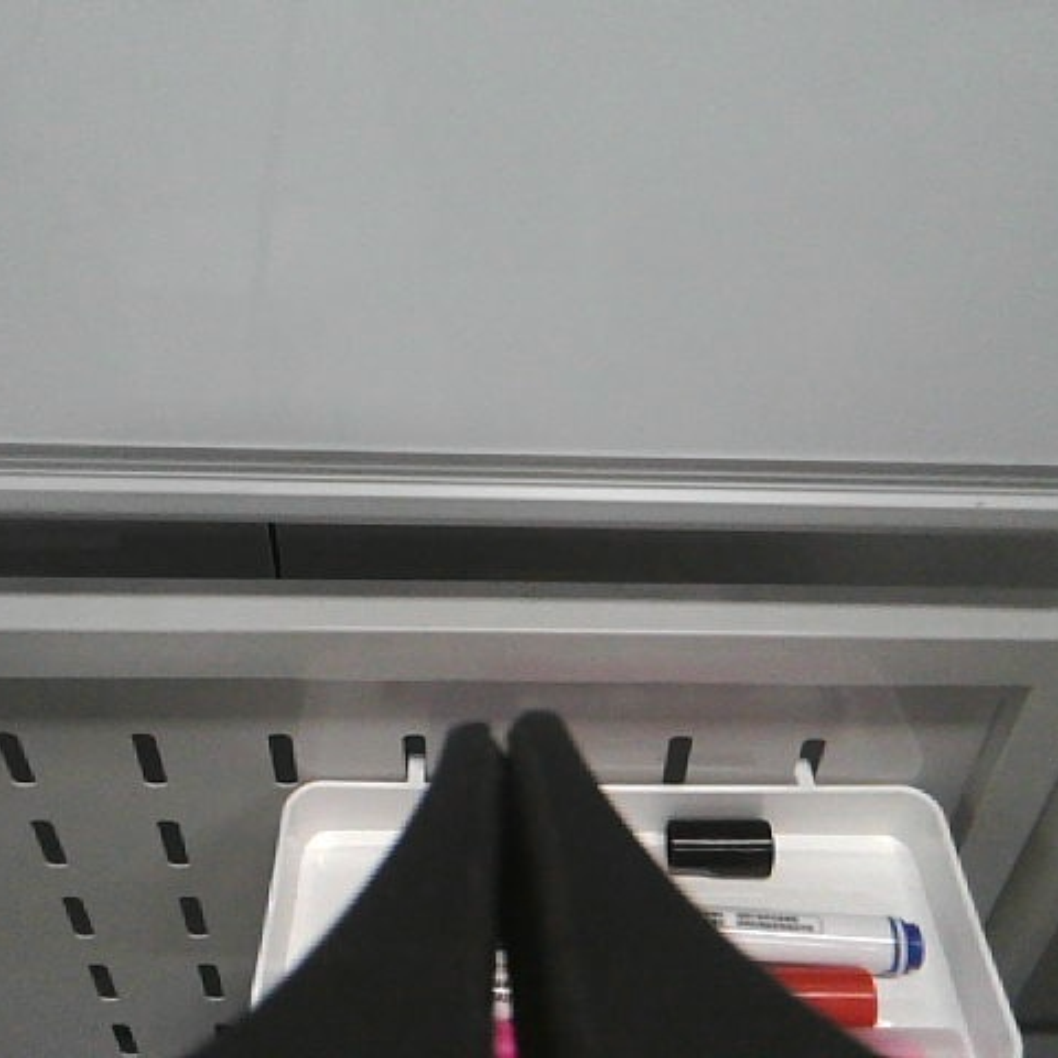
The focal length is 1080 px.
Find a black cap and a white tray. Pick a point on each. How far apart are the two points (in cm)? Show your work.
Black cap: pixel (702, 847), depth ≈ 32.7 cm
White tray: pixel (867, 849), depth ≈ 33.2 cm
Offset in the image plane ≈ 5.1 cm
Depth offset = 33.2 - 32.7 = 0.5 cm
Total distance = √(offset in the image plane² + depth offset²) = √(5.1² + 0.5²) = 5.1 cm
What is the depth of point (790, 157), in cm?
21.3
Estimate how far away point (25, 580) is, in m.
0.289
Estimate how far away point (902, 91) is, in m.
0.205
